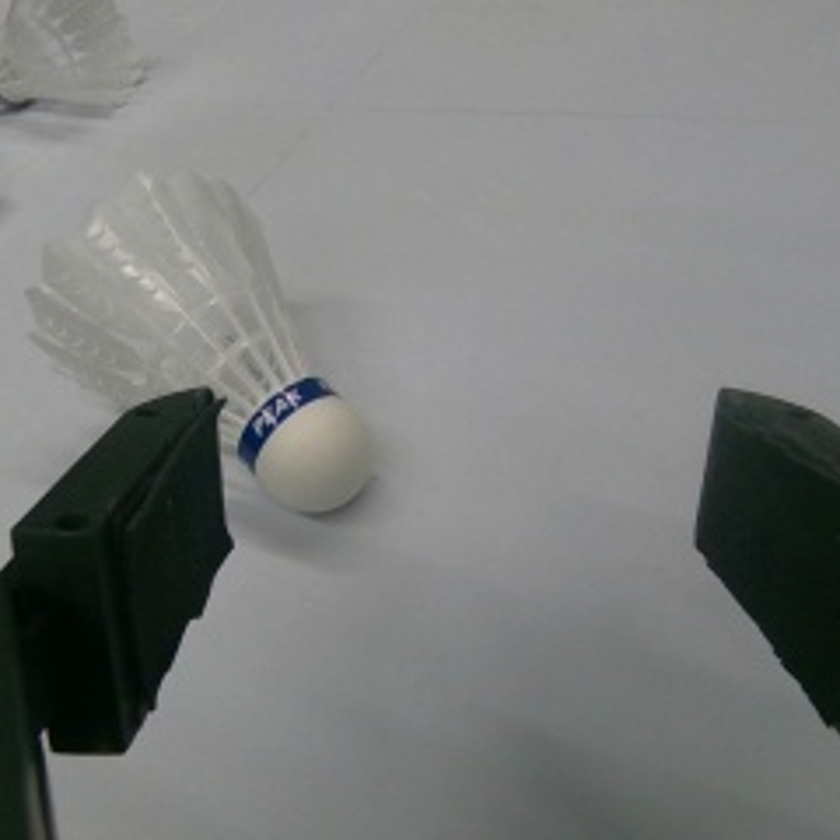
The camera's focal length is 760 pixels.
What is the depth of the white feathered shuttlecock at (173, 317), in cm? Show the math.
Physical size ≈ 8.3 cm
Opposite edges: (95, 212), (317, 509)
Apparent size = sqrt((317 - 95)^2 + (509 - 212)^2) = 371 px
Depth = focal length * physical size / apparent size = 760 * 8.3 / 371 = 17.0 cm
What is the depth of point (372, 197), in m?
0.26
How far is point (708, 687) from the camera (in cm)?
13.3
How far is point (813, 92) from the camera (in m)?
0.26
